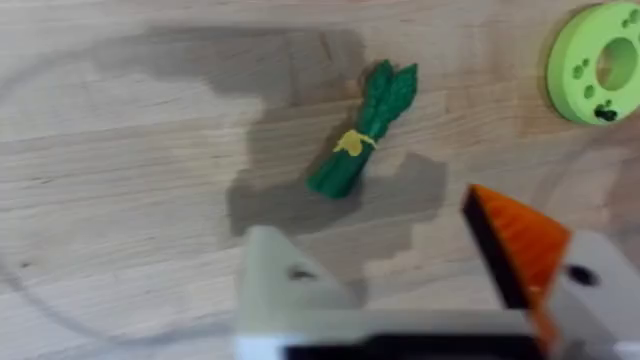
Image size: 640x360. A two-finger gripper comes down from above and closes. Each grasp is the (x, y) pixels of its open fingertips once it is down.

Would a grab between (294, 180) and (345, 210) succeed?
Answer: No

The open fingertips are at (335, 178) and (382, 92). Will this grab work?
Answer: No

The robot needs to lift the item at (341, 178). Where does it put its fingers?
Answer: [[335, 114], [385, 148]]

